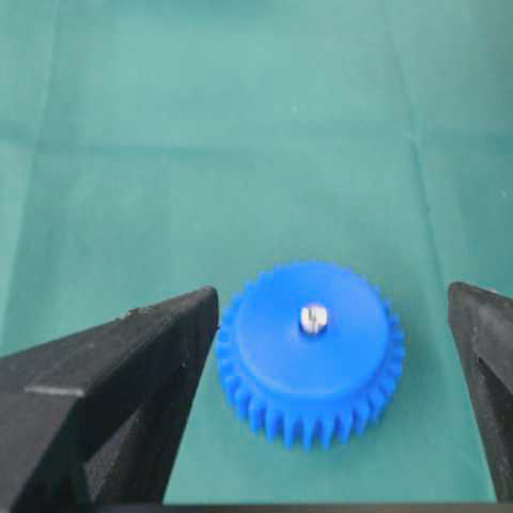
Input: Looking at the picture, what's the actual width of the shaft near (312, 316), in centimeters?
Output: The shaft near (312, 316): about 1.3 cm.
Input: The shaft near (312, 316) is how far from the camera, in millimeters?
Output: The camera is 321 mm from the shaft near (312, 316).
